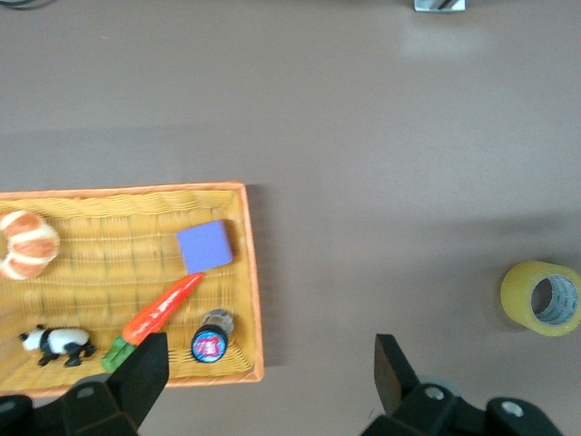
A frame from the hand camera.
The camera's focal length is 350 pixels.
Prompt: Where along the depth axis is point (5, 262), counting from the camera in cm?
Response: Around 48.8 cm

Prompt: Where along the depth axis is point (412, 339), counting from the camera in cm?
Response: Around 57.2 cm

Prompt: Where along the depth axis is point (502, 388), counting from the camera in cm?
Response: Around 58.5 cm

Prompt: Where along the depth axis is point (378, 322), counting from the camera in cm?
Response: Around 56.7 cm

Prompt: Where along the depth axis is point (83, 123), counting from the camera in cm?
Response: Around 52.6 cm

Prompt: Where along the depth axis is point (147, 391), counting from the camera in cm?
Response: Around 13.1 cm

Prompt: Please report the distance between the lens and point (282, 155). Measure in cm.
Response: Around 54.6 cm

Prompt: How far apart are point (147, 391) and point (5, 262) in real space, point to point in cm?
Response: Around 49.9 cm

